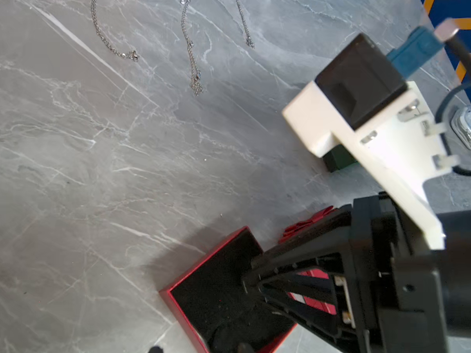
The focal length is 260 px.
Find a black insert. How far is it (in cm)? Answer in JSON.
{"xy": [213, 289], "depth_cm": 19.7}
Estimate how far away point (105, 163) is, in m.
0.22
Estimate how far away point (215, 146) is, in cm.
26.2
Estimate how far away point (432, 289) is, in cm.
9.9
